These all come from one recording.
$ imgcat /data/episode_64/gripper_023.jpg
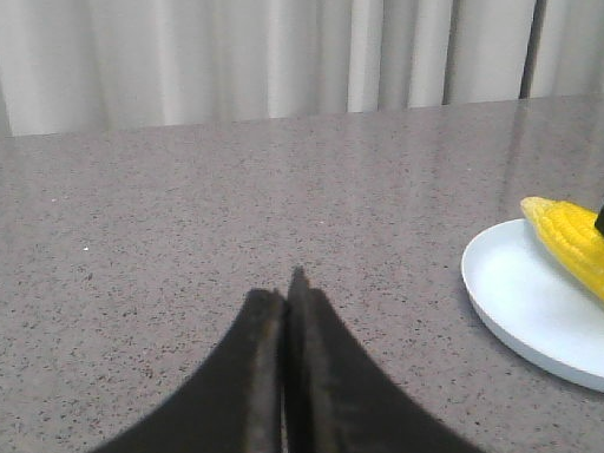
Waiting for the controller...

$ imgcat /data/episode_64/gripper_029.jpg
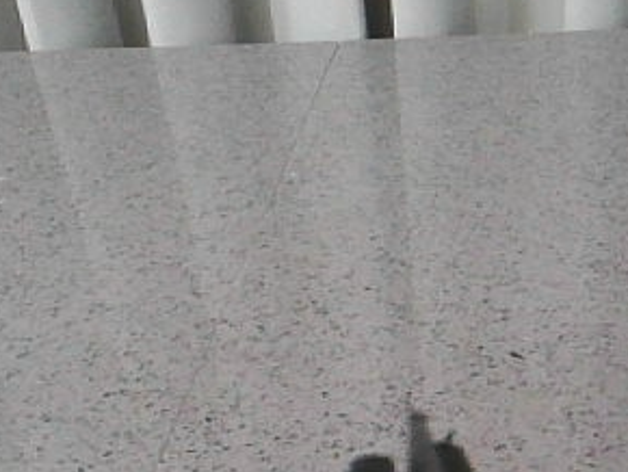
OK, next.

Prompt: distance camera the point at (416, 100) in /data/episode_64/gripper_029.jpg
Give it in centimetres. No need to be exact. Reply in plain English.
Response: Roughly 62 cm from the viewpoint.

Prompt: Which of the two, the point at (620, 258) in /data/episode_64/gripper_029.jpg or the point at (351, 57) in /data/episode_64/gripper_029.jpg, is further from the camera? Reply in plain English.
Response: Looks like the point at (351, 57) in /data/episode_64/gripper_029.jpg.

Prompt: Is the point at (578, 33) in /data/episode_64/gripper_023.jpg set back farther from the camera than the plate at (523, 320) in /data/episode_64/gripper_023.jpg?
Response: Yep

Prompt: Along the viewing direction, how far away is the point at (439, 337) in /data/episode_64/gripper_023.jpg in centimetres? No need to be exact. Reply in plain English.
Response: Depth: 38 cm.

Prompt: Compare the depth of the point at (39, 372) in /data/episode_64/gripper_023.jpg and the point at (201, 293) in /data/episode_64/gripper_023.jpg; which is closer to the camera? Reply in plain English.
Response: The point at (39, 372) in /data/episode_64/gripper_023.jpg, by the look of it.

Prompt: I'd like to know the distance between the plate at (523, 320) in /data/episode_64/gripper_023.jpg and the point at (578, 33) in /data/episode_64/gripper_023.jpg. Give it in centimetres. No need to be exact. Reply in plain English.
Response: I'd say 57 cm.

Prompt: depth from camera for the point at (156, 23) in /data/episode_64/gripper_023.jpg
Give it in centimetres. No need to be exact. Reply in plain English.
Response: Approximately 67 cm.

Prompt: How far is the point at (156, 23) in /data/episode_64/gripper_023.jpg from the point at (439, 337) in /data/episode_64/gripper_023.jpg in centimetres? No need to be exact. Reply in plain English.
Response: Close to 50 cm.

